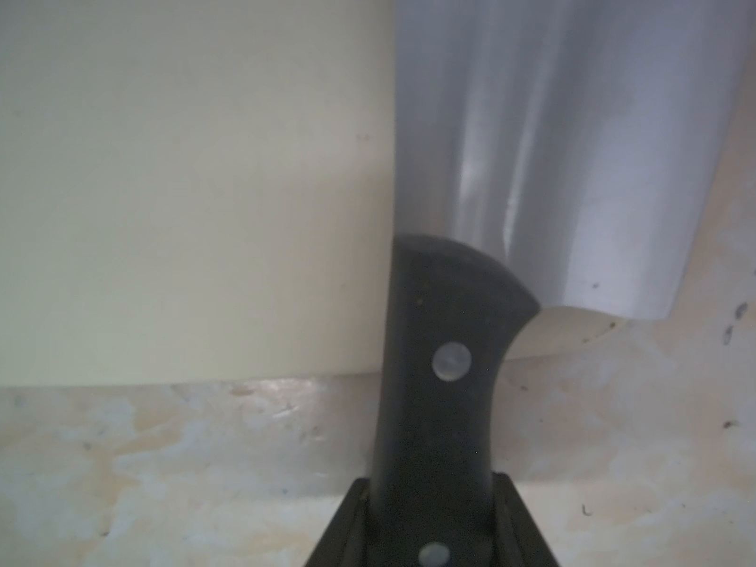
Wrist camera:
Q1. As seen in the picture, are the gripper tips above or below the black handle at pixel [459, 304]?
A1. Below

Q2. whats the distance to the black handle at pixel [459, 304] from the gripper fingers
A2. Approximately 2.3 in

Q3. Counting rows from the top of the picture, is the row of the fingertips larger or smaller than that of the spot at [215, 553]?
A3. Smaller

